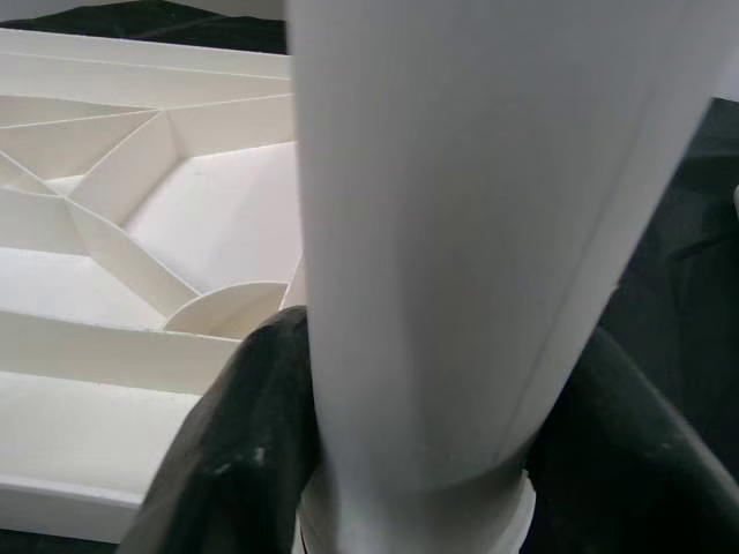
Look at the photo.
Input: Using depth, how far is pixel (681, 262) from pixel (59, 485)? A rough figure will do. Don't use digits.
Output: thirty centimetres
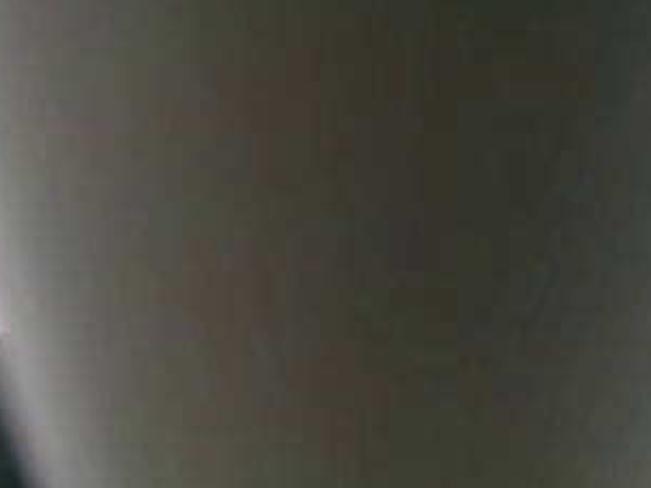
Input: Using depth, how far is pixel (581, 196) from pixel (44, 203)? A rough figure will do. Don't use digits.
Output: four centimetres
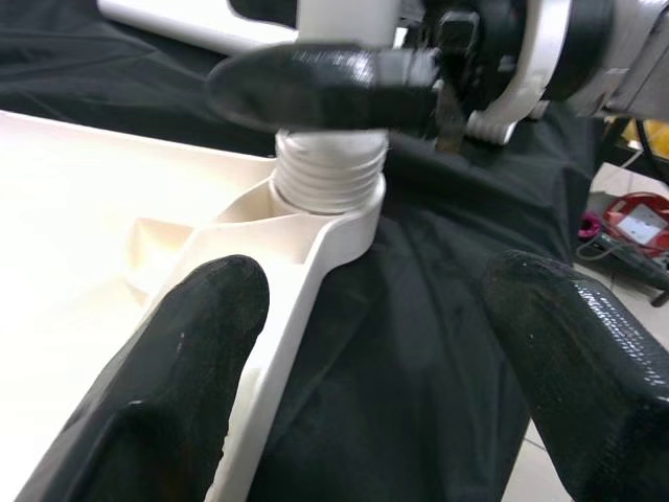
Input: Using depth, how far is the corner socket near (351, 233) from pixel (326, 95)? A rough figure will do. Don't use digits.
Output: nine centimetres
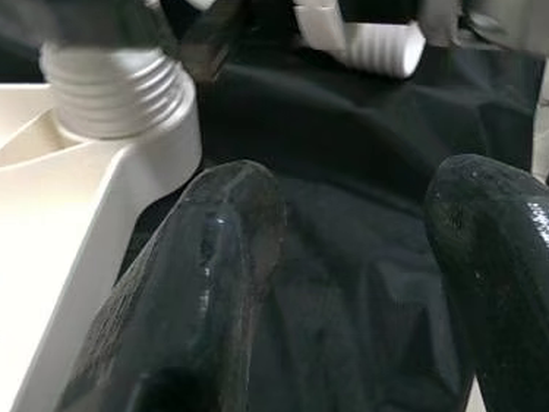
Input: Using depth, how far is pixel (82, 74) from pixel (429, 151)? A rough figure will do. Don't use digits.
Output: sixteen centimetres
